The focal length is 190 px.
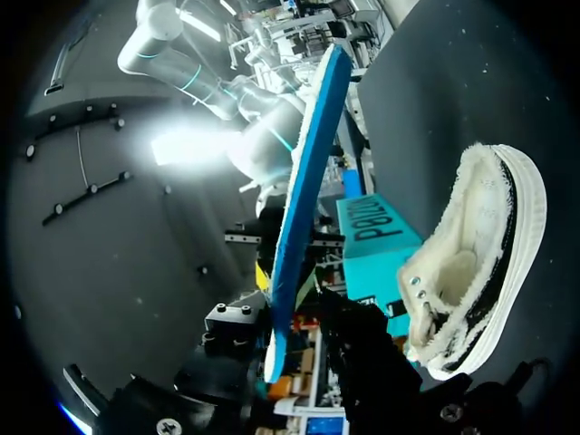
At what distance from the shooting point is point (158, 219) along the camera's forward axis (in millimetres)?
2162

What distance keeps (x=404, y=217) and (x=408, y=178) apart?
109mm

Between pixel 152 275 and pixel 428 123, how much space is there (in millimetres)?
2851

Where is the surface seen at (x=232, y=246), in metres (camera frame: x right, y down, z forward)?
(-1.279, 0.472, 3.682)

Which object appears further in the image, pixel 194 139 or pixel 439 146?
pixel 194 139

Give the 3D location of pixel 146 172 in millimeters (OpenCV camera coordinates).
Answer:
(-2068, -702, 1977)

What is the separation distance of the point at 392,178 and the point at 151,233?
107.38 inches

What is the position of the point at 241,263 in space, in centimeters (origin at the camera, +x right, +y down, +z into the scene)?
(-115.3, 84.1, 387.4)

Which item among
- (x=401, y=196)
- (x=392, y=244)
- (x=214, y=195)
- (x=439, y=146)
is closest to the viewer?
(x=439, y=146)

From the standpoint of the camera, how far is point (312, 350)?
6.562ft

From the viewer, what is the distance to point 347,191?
1.429 meters

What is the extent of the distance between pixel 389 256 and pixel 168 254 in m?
2.800

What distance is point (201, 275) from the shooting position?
2.794 metres

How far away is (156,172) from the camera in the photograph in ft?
7.021

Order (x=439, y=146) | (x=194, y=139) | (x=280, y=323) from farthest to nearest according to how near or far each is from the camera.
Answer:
(x=194, y=139), (x=439, y=146), (x=280, y=323)

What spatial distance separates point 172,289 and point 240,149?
2.737 meters

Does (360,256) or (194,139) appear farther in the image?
(194,139)

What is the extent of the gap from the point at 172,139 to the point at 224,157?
7.193 feet

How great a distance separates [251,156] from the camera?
316 mm

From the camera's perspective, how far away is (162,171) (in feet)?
7.390

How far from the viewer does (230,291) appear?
338.1 centimetres

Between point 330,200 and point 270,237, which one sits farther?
point 330,200

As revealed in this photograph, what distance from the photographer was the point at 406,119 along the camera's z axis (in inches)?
9.82
